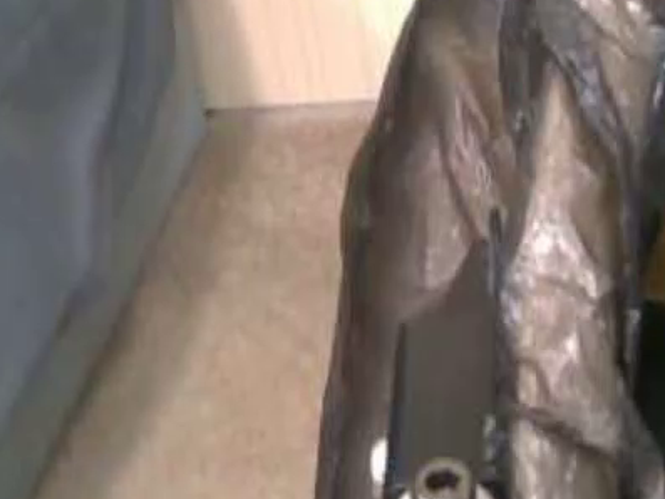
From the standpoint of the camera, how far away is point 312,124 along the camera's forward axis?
947 millimetres

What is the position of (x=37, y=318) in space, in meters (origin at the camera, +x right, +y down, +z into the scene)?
(-0.208, 0.038, 0.623)

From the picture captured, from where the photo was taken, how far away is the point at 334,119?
0.94 m

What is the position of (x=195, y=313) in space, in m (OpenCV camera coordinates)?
(-0.125, 0.046, 0.793)

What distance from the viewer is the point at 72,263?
65.6 centimetres

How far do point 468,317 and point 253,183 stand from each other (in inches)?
30.77

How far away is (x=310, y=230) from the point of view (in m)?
0.83

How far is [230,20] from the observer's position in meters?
0.92

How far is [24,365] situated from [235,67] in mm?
418

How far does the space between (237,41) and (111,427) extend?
36.2 cm

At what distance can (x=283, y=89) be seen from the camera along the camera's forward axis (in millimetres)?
955

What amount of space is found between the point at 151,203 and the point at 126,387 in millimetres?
138

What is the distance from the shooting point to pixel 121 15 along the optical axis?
73.2 centimetres

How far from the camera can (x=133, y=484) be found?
2.246 ft

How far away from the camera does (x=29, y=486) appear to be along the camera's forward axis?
674mm

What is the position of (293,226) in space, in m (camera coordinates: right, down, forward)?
(-0.037, -0.016, 0.842)

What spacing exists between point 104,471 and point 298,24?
40.8 centimetres
